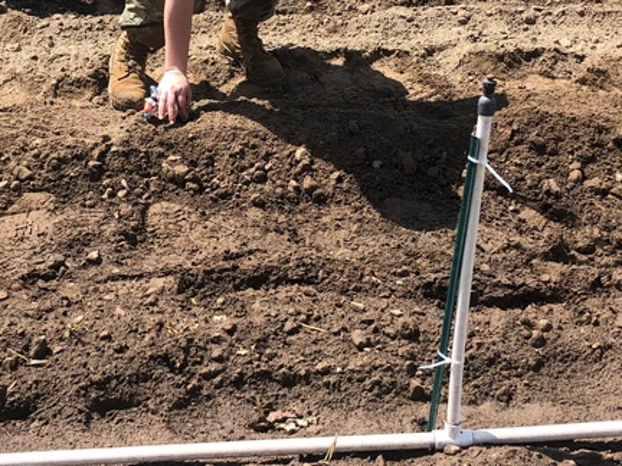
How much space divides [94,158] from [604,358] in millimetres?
1923

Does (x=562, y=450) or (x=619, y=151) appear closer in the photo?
(x=562, y=450)

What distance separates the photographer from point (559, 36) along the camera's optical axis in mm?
5350

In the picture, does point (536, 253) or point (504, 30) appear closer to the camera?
point (536, 253)

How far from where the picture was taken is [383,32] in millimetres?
5330

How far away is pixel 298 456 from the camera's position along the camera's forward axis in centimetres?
307

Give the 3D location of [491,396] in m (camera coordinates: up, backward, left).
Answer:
(-0.49, -3.39, -0.55)

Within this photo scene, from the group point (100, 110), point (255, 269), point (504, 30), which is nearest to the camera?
point (255, 269)

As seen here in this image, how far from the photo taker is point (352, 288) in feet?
12.1

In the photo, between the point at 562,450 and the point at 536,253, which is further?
the point at 536,253

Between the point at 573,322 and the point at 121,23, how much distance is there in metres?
2.15

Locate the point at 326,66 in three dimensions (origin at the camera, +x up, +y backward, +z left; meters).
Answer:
(0.77, -4.96, -0.07)

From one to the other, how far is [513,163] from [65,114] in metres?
1.80

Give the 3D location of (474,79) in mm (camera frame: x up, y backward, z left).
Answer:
(692, -4881, -731)

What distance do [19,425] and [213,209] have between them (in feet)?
3.68

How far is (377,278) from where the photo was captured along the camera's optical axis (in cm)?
372

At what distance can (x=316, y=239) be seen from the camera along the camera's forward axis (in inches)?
153

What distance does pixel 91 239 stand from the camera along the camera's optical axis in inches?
149

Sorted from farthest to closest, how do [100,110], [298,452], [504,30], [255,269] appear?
[504,30]
[100,110]
[255,269]
[298,452]

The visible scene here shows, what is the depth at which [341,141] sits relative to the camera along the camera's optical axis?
4172 mm

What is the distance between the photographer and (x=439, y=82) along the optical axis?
4.84 m

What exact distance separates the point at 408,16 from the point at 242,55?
46.6 inches

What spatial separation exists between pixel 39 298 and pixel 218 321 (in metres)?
0.60
